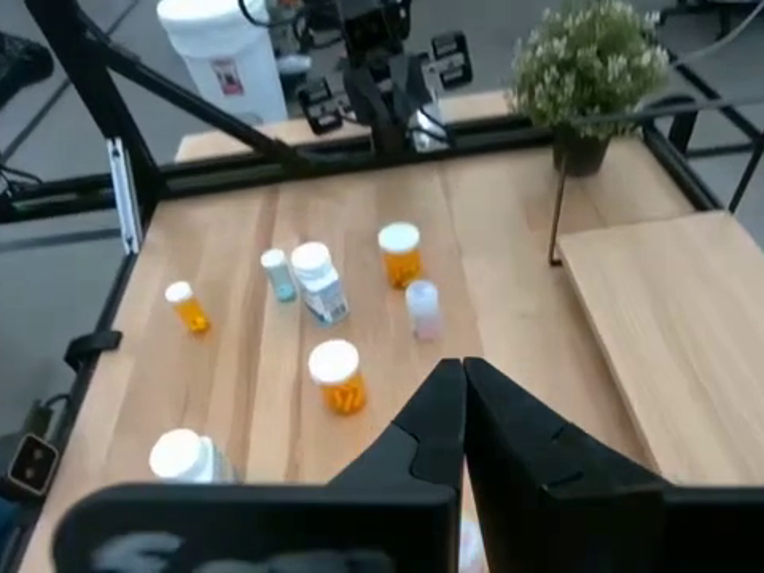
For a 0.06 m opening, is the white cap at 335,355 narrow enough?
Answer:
yes
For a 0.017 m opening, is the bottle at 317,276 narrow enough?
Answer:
no
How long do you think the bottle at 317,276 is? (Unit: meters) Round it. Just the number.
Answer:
0.09
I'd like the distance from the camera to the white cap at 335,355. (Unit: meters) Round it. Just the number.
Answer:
0.46
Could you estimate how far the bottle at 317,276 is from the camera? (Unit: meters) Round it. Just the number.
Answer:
0.52
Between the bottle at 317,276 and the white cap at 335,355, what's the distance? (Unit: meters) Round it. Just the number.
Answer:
0.10
